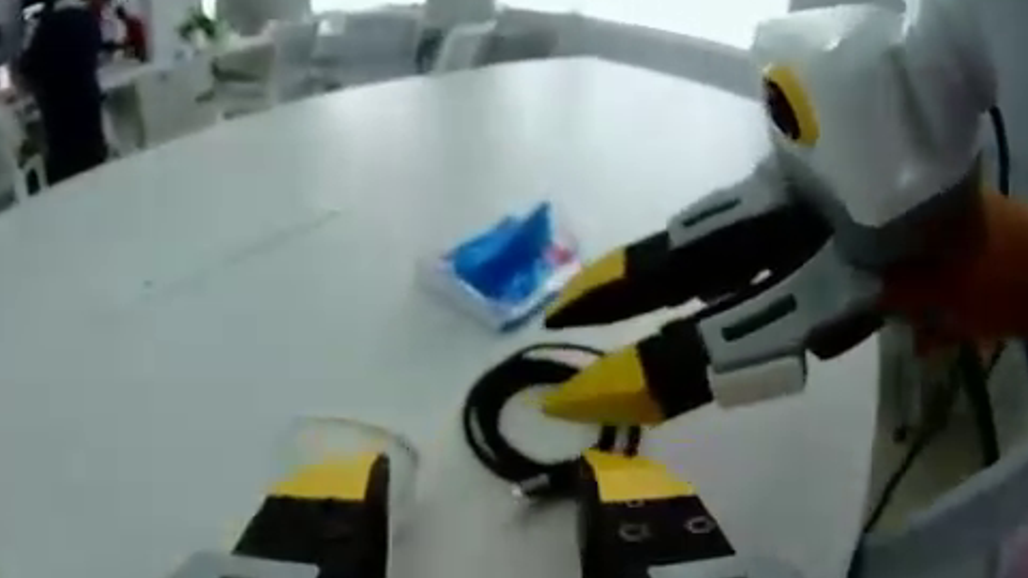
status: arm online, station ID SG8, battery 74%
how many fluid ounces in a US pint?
There are 16 fluid ounces in a US pint.
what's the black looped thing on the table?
a coiled cable
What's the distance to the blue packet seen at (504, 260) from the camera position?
38.4 cm
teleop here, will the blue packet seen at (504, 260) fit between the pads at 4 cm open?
no
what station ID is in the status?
The station ID is SG8.
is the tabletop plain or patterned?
plain
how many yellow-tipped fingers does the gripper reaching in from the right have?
two
